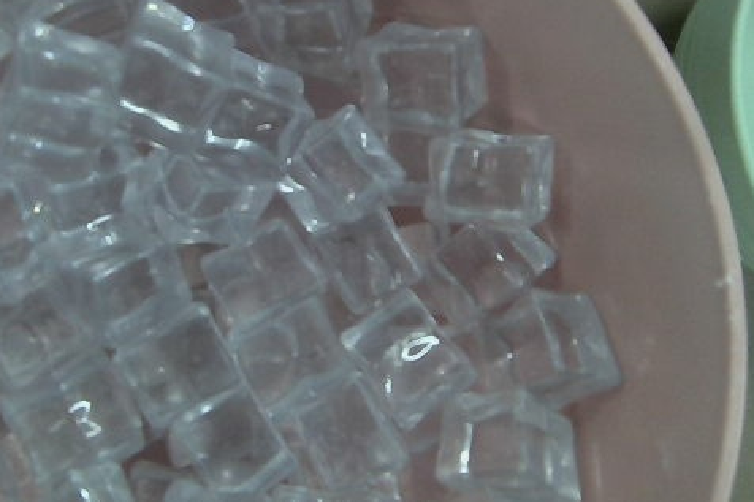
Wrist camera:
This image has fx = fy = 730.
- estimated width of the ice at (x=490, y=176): 28 millimetres
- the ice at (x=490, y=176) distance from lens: 177 millimetres
